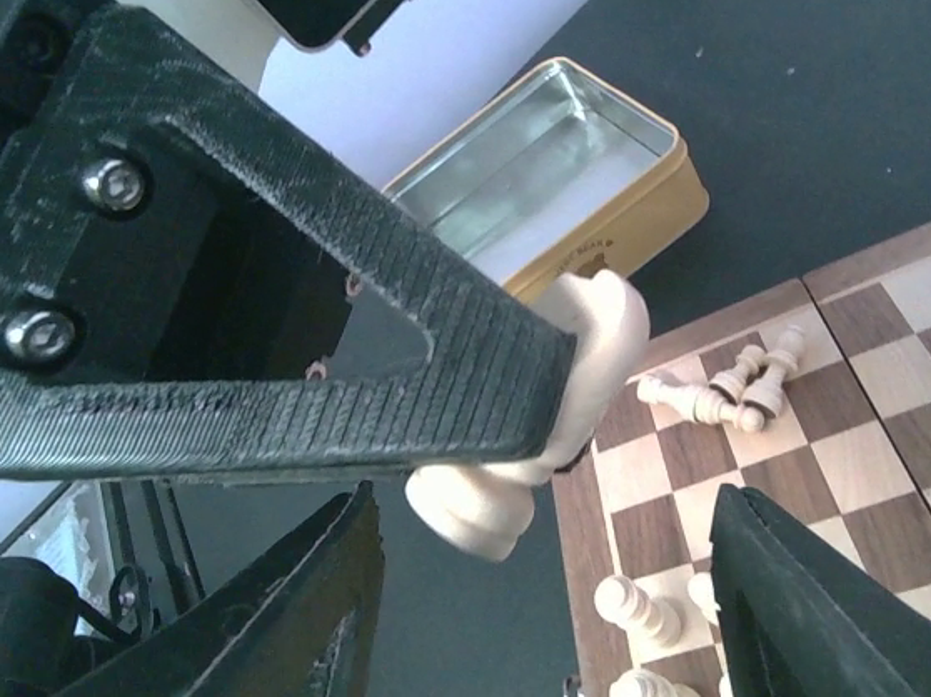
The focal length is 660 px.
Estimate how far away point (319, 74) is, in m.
0.598
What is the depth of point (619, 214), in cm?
36.9
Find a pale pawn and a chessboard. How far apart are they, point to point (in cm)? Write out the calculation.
Pale pawn: at (621, 601), depth ~ 21.7 cm
Chessboard: at (913, 447), depth ~ 24.3 cm
Offset across the image ~ 12.2 cm
Depth offset = 24.3 - 21.7 = 2.6 cm
Straight-line distance = sqrt(offset across the image**2 + depth offset**2) = sqrt(12.2**2 + 2.6**2) = 12.5 cm
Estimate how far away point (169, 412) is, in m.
0.080
